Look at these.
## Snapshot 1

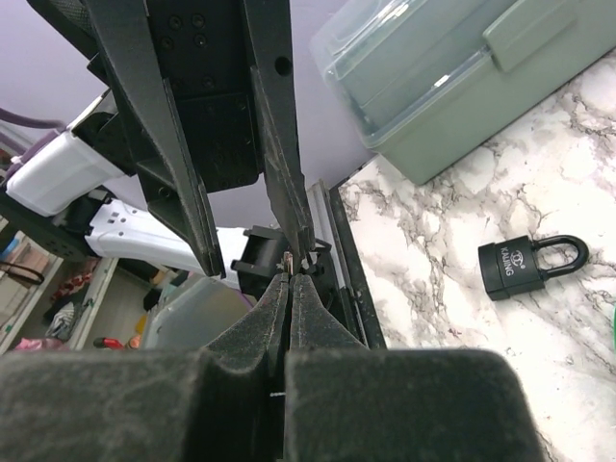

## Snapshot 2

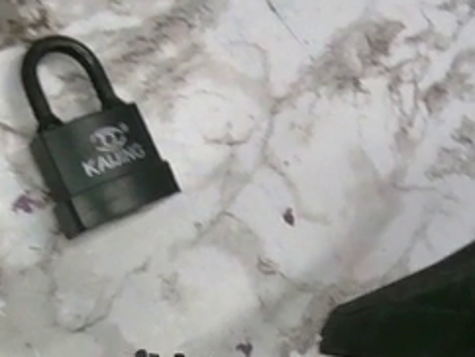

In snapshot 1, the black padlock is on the right.
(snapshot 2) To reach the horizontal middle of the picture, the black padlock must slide right.
